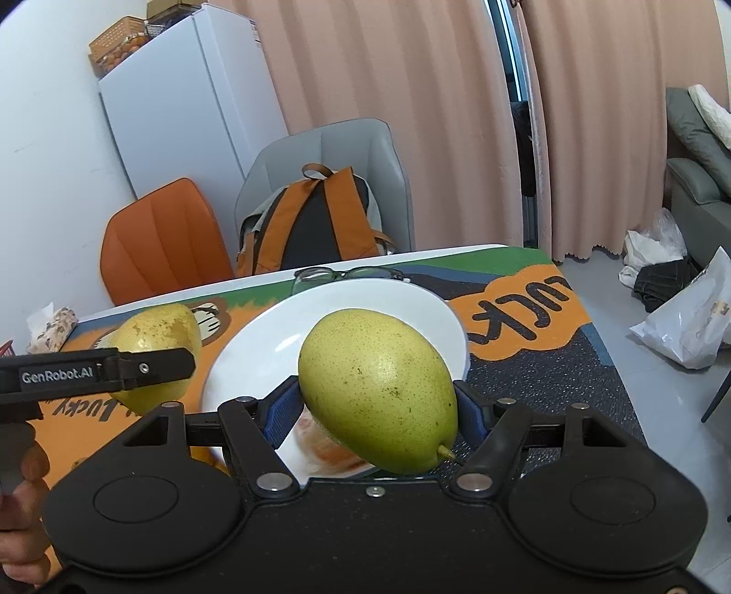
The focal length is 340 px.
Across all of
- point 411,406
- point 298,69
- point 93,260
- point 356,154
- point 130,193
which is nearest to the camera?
point 411,406

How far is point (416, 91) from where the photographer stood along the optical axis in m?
1.194

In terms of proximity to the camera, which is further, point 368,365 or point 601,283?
point 601,283

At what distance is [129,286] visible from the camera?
3.072 ft

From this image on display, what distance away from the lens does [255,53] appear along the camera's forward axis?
1.013 meters

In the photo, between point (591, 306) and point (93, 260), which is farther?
point (591, 306)

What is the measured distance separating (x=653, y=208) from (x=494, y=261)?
1.701 meters

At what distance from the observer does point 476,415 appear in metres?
0.101

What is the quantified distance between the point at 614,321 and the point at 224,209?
61.04 inches

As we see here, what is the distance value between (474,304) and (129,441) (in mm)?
298

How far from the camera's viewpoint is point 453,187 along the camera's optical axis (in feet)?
4.602

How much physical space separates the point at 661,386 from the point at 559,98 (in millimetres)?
1184

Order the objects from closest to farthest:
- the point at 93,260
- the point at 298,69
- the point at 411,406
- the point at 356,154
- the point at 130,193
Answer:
the point at 411,406 < the point at 356,154 < the point at 93,260 < the point at 130,193 < the point at 298,69

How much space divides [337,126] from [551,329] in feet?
2.338

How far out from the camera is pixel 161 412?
78mm

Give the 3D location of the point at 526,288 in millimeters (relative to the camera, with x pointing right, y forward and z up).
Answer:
(151, 317, 14)

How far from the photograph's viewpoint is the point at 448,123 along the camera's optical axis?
4.082 ft

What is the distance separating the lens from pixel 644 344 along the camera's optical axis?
1002 mm

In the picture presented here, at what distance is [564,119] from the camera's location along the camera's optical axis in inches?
44.38

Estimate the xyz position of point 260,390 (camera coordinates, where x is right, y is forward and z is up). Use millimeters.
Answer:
(-97, 269, -75)

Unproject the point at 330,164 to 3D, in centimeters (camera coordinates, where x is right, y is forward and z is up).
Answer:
(-10.8, 76.7, 32.9)

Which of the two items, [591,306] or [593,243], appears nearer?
[591,306]

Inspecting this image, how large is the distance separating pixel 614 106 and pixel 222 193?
165.0cm
